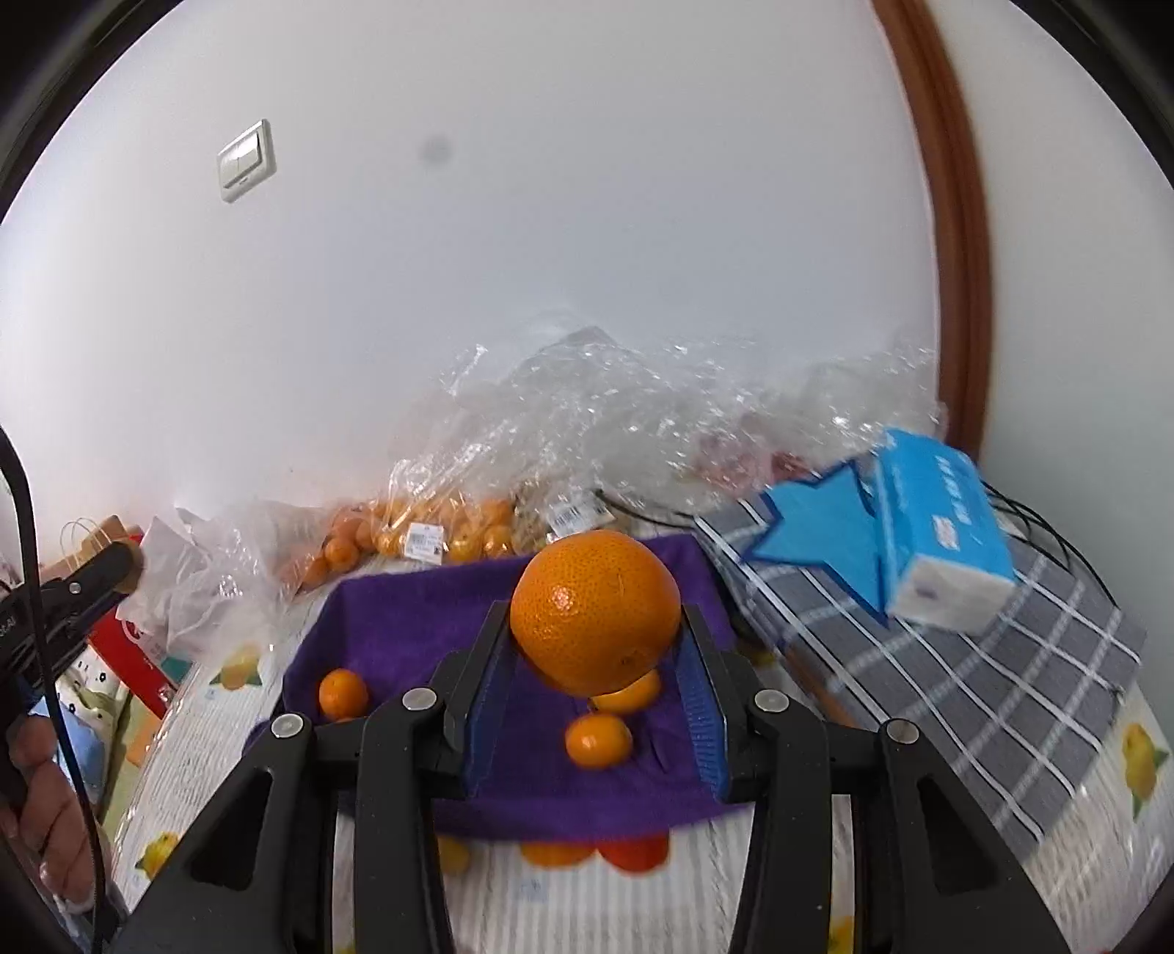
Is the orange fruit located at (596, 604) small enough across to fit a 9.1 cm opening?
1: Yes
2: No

1

